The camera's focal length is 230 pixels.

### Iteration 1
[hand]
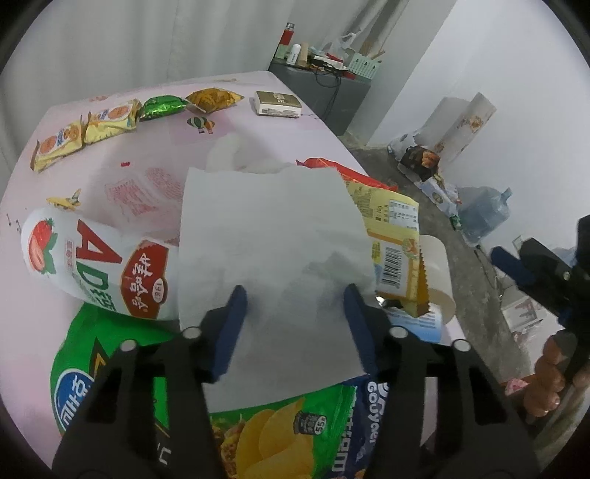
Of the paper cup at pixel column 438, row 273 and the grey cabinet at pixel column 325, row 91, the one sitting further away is the grey cabinet.
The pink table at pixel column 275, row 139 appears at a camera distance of 12.2 inches.
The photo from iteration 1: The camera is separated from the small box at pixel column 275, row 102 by 12.9 inches.
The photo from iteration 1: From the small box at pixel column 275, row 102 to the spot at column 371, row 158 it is 45.0 inches.

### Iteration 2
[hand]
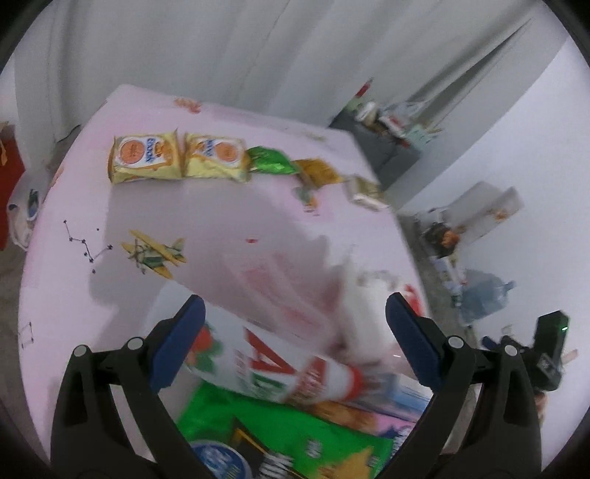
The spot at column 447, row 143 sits 41.9 inches from the camera.
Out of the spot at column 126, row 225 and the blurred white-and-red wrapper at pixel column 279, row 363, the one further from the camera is the spot at column 126, row 225.
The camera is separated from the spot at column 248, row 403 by 6.0 inches.

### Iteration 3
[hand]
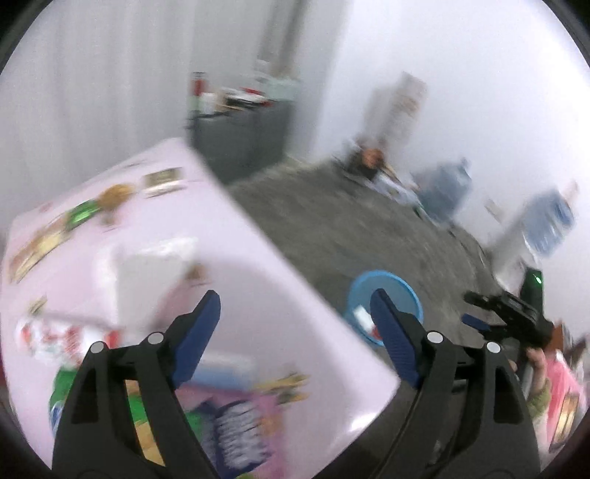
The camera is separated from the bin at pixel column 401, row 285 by 27.1 inches.
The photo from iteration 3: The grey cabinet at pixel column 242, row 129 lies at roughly 39.5 inches from the camera.

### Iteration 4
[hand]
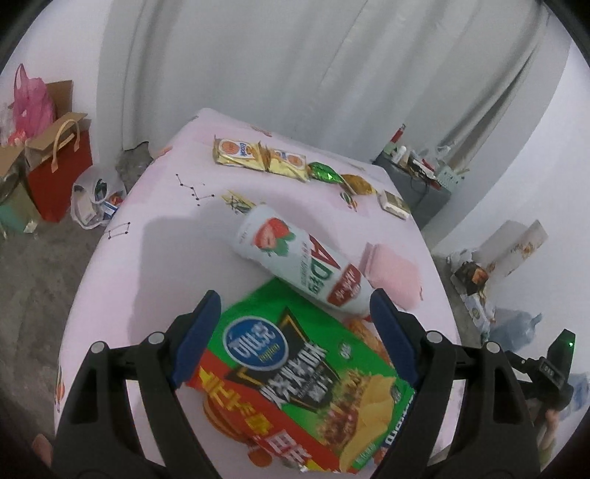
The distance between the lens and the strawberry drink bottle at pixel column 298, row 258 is 9.3 inches.
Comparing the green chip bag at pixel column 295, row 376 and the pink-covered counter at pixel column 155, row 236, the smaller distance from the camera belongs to the green chip bag.
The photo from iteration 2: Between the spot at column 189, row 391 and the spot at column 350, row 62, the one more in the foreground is the spot at column 189, row 391.
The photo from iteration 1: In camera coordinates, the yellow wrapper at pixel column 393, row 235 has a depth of 5.4 inches.

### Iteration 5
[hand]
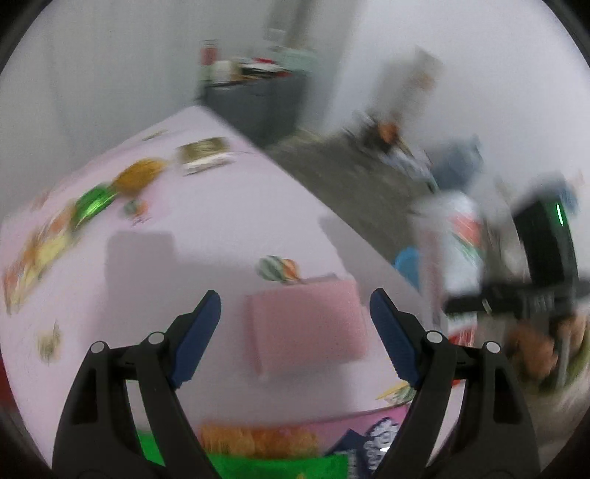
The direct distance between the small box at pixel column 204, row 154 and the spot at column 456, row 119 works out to 61.8 inches.
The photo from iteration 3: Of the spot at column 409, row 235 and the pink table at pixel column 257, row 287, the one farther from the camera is the spot at column 409, row 235.
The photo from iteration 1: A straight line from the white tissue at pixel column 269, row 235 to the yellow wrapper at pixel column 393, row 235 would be 3.1 inches long.
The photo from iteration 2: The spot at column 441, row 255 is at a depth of 50.6 inches.
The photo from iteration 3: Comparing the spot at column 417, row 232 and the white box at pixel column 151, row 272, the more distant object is the spot at column 417, row 232.
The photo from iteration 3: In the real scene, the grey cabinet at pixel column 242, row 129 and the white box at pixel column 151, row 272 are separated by 36.3 inches, point to point.
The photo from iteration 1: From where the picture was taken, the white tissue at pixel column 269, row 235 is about 5.2 inches away.
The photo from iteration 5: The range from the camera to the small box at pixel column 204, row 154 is 12.2 inches.
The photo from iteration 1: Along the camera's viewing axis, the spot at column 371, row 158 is 51.7 inches out.
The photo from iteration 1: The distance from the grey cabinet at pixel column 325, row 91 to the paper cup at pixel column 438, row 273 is 40.6 inches.
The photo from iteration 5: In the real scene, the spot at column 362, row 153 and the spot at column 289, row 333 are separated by 54.8 inches, point to point.
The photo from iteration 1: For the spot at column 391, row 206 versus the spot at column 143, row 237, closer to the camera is the spot at column 143, row 237.
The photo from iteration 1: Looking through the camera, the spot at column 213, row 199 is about 5.9 inches away.
